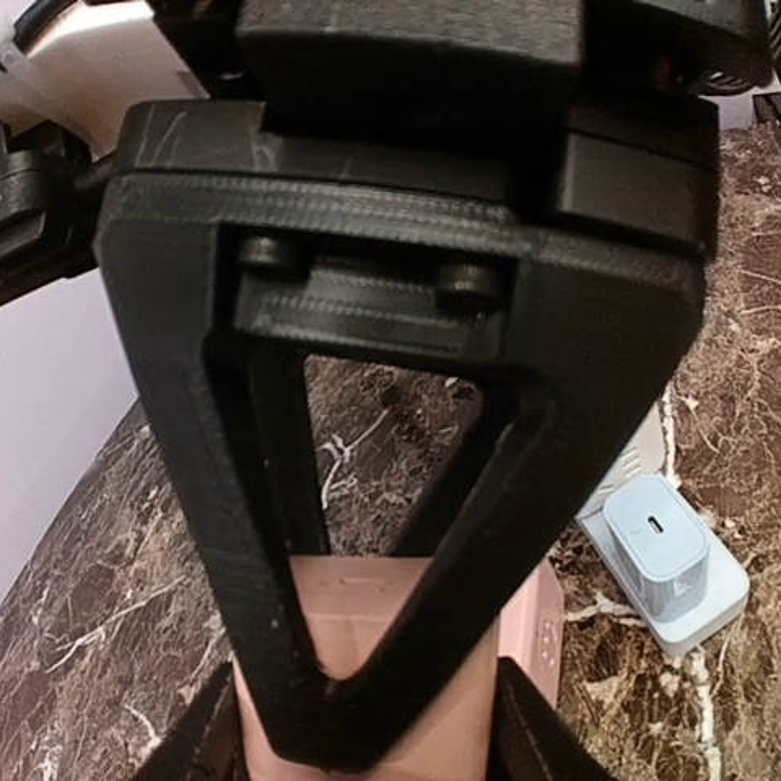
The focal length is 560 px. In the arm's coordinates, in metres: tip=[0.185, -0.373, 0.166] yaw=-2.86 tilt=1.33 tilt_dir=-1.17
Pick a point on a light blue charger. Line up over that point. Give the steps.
Light blue charger: pixel (658, 554)
Going straight down, the gripper lands at: (372, 688)
Error right in the picture ~ 0.065 m
Error up in the picture ~ 0.056 m
Picture right, in the arm's axes = (cos(yaw), sin(yaw)) = (cos(-2.86), sin(-2.86)) = (-0.961, -0.278)
Picture up, in the arm's axes = (-sin(yaw), cos(yaw)) = (0.278, -0.961)
Move = error right * picture right + error up * picture up = 0.065 * (-0.961, -0.278) + 0.056 * (0.278, -0.961) = (-0.047, -0.072) m
Target = tip + move = (0.185, -0.373) + (-0.047, -0.072) = (0.138, -0.445) m
Length of the move = sqrt((-0.047)**2 + (-0.072)**2) = 0.086 m
Lined up before moving (within 0.02 m)? 0.086 >= 0.02, so no
